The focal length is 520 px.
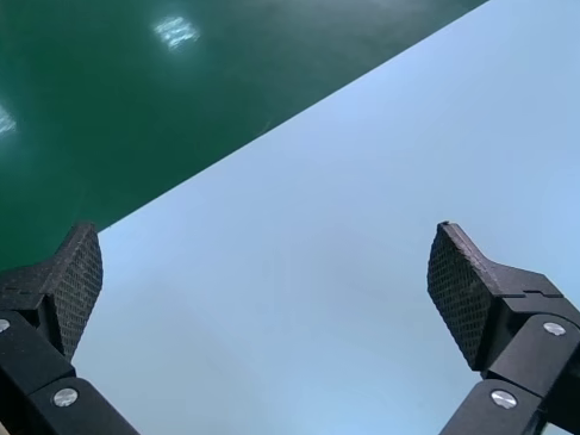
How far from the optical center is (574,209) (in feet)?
1.723

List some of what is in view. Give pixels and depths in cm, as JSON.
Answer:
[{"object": "white table", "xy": [347, 221], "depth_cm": 48.3}]

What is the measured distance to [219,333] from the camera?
0.416 metres

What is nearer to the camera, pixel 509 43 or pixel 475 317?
pixel 475 317

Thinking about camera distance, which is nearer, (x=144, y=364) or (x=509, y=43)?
(x=144, y=364)

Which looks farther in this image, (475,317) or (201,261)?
(201,261)

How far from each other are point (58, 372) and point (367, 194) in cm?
43.0

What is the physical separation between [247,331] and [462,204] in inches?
9.47

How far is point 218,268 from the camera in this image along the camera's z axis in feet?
1.450

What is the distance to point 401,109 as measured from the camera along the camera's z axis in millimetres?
557

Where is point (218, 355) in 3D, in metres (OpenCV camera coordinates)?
(-0.057, 0.110, 0.408)

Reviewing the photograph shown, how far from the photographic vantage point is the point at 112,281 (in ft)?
1.385

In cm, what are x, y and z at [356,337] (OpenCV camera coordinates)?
(5.3, 9.8, 43.3)

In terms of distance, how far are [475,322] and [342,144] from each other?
1.322 feet

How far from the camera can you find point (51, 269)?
0.124 m

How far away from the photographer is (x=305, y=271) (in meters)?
0.454

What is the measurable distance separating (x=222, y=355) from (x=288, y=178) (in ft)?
0.588

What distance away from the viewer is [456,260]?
145mm
